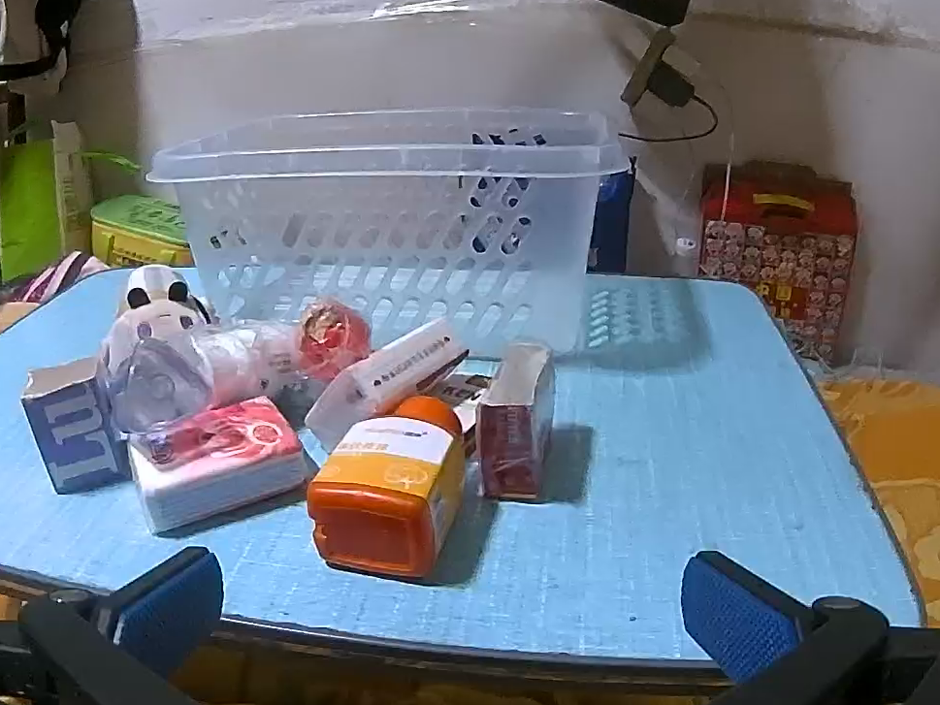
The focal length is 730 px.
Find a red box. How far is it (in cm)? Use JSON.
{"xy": [517, 420], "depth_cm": 28.8}
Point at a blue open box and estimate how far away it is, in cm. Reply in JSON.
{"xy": [74, 431], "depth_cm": 30.7}
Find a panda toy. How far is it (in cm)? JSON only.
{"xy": [163, 309], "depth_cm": 36.5}
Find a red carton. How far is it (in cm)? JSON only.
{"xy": [777, 246], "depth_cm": 107.3}
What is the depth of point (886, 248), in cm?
107.0
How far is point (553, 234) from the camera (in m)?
0.387
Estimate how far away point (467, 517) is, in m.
0.299
